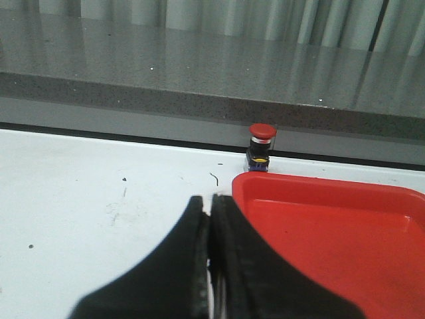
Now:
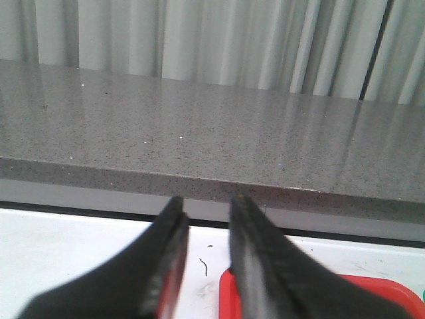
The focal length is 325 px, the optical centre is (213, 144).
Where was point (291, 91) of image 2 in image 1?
[299, 42]
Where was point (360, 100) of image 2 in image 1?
[370, 51]
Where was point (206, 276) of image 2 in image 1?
[217, 185]
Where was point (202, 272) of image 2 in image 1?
[212, 183]
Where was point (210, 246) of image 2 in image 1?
[221, 164]
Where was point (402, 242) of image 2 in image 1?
[416, 165]
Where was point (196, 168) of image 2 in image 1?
[205, 88]
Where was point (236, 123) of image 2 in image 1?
[244, 60]
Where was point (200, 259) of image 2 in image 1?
[211, 173]
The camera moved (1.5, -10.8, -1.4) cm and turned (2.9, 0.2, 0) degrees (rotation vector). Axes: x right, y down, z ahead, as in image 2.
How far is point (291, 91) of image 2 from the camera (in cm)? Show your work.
In image 1: (299, 42)
Lens distortion: small
With the camera's turn undone = (299, 42) rotated by (-2.9, -0.2, 0) degrees = (297, 60)
Shift in y = 60 - 91 = -31 px
Pixels from centre = 60 - 144 = -84 px
Depth = (focal length * move down - pixels from centre * move ahead) / shift = (325 * (-10.8) - (-84) * (-1.4)) / (-31) = (-3510 - 117.6) / (-31) = -3627.6 / (-31) = 117.0 cm
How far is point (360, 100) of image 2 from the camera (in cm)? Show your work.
In image 1: (370, 51)
Lens distortion: small
With the camera's turn undone = (370, 51) rotated by (-2.9, -0.2, 0) degrees = (367, 69)
Shift in y = 69 - 100 = -31 px
Pixels from centre = 69 - 144 = -75 px
Depth = (focal length * move down - pixels from centre * move ahead) / shift = (325 * (-10.8) - (-75) * (-1.4)) / (-31) = (-3510 - 105) / (-31) = -3615 / (-31) = 116.6 cm
